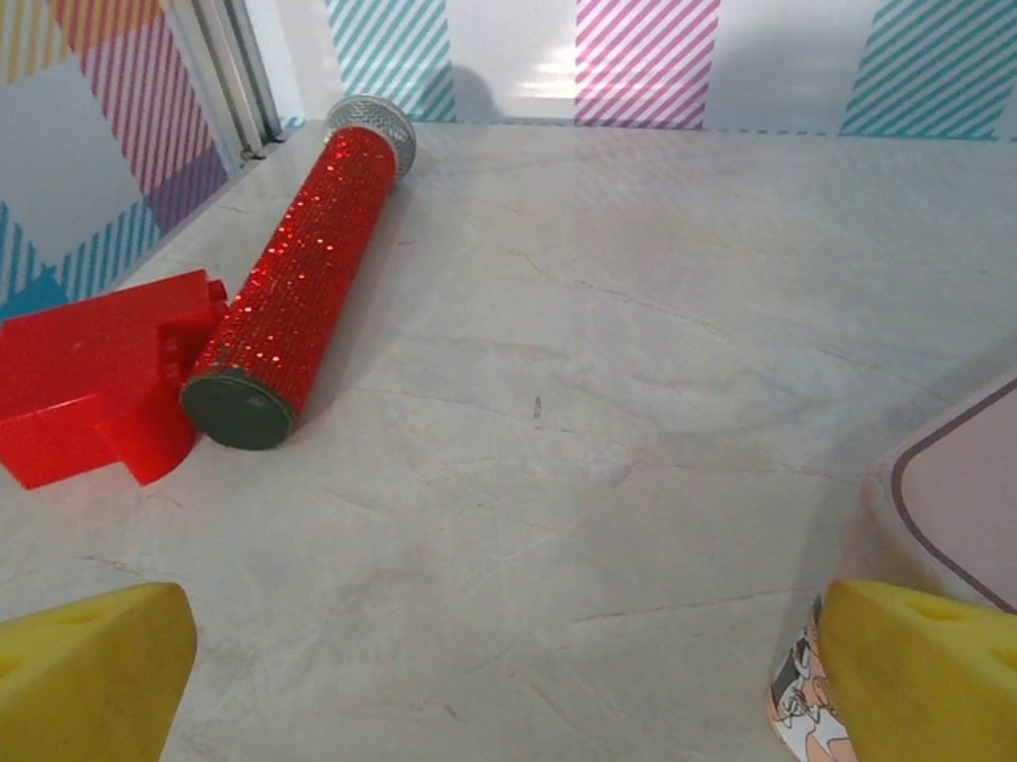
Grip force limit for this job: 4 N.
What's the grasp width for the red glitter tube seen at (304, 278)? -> about 3.6 centimeters
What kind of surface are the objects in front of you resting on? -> They are resting on a pale grey, marble-patterned surface.
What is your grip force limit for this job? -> 4 N
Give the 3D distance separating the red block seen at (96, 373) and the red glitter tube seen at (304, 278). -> about 7.8 centimeters
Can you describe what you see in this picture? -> I see a red glittery microphone-like object with a silver mesh head lying against a red plastic block on a pale marbled surface, with my yellow gripper fingers at the bottom, part of a pink item on the right, and colourful striped panels behind.
